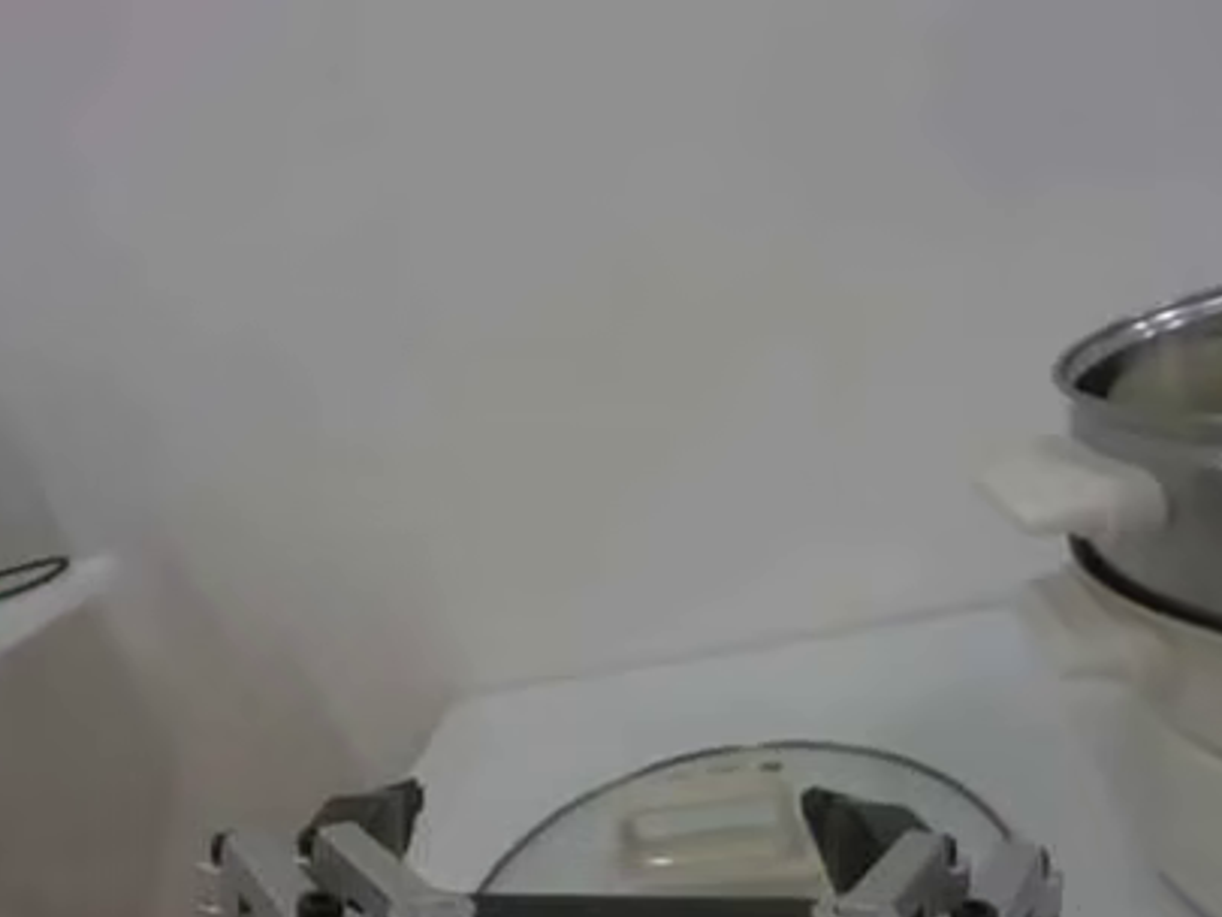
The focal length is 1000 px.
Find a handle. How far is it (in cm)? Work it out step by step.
Pixel: (1069, 490)
Endpoints: (982, 479), (1162, 497)
Apparent size = √((1162 - 982)² + (497 - 479)²) = 181 px
Physical size ≈ 6.9 cm
Distance = focal length × physical size / apparent size = 1000 × 6.9 / 181 = 38.1 cm
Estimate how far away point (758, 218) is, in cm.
65.7
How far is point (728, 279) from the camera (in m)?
0.674
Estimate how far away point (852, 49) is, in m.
0.610
